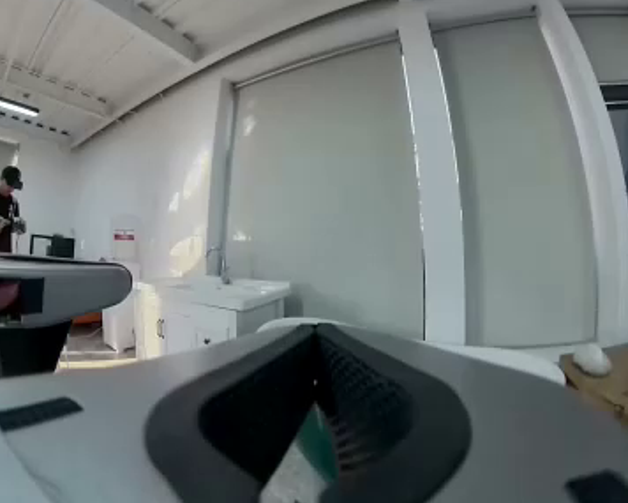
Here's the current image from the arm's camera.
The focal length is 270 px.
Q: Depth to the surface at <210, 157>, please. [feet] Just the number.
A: 6.7
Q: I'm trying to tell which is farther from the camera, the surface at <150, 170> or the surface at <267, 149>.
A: surface at <150, 170>
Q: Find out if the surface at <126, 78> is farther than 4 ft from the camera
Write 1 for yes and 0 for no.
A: 1
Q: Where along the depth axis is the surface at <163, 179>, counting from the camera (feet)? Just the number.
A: 7.7
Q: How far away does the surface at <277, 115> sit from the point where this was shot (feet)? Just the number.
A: 6.4
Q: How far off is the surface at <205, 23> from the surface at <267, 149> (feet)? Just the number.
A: 4.2
